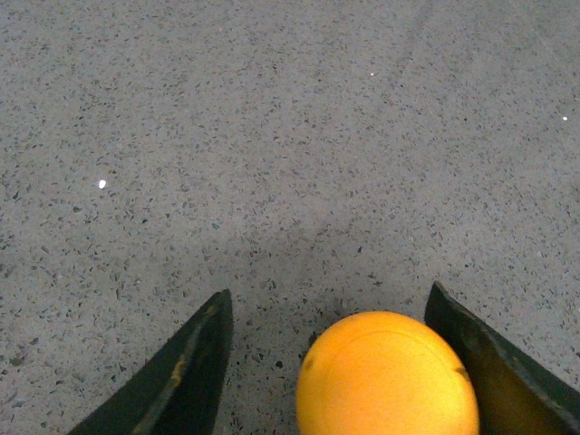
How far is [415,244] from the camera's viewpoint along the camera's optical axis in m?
0.18

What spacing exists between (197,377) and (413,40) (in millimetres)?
279

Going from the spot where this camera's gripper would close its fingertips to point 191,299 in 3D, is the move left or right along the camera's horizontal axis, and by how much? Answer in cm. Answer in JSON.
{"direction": "left", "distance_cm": 5.0}

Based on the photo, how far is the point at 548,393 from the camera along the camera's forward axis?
0.213ft

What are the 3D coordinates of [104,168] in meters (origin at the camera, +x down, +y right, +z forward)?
(-0.027, -0.092, 0.179)

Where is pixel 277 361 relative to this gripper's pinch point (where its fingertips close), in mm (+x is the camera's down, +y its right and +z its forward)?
(34, -14, 44)

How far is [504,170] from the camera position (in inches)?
8.46

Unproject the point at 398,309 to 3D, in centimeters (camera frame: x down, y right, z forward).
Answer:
(3.9, 4.9, 16.3)

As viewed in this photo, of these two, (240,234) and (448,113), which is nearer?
(240,234)

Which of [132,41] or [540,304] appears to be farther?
[132,41]

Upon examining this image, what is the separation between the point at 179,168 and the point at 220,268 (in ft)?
0.19

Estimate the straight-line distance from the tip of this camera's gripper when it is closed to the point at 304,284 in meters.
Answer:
0.06

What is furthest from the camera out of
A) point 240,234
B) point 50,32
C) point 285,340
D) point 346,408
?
point 50,32

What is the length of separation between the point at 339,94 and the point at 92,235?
16.2 centimetres

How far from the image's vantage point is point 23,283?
0.483 ft

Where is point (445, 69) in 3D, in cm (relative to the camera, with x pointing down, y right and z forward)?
(-11.0, 11.1, 25.6)

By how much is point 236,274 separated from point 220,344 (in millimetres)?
73

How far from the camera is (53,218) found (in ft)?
0.53

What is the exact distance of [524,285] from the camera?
17.8 cm

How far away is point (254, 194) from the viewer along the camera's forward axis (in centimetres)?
18.3

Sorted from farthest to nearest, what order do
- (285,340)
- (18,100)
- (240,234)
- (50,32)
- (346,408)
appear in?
1. (50,32)
2. (18,100)
3. (240,234)
4. (285,340)
5. (346,408)

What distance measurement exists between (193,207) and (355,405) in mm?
127

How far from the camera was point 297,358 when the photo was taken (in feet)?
0.48

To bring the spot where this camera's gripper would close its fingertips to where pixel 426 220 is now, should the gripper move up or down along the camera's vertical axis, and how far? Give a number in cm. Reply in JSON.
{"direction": "up", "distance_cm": 2.3}

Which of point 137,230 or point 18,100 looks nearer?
point 137,230

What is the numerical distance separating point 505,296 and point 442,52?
187 mm

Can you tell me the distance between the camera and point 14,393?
129 millimetres
